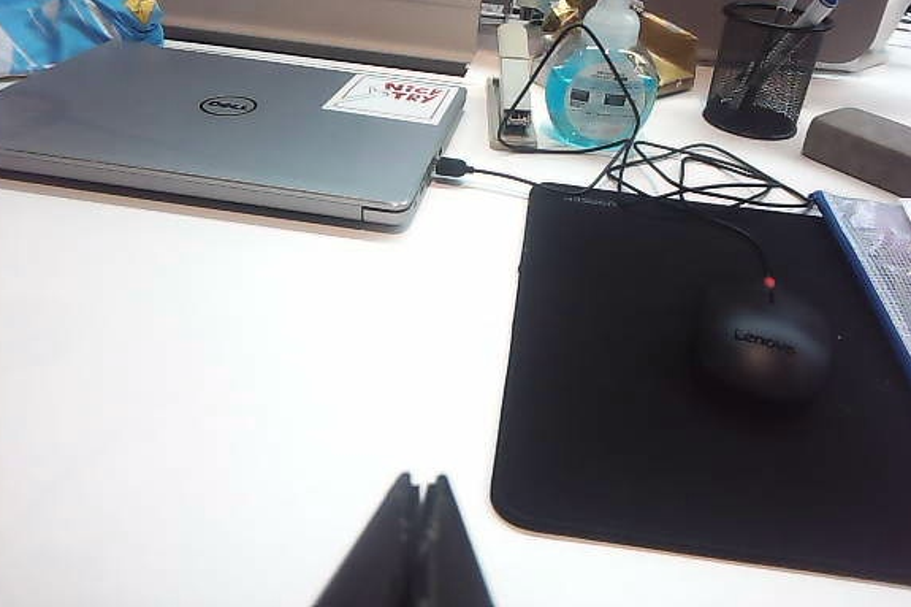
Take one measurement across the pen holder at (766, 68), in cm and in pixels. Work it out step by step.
Physical size ~ 8.0 cm
Edges: (718, 58), (807, 87)
Size in pixels = sqrt((807 - 718)**2 + (87 - 58)**2) = 94 px
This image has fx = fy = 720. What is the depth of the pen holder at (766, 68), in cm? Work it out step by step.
Depth = focal length * physical size / size in pixels = 720 * 8.0 / 94 = 61.3 cm
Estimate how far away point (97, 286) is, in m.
0.372
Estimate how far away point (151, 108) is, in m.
0.521
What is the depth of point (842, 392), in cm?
34.7
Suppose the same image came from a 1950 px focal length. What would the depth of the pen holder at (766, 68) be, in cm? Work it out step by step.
Depth = focal length * physical size / size in pixels = 1950 * 8.0 / 94 = 166.0 cm
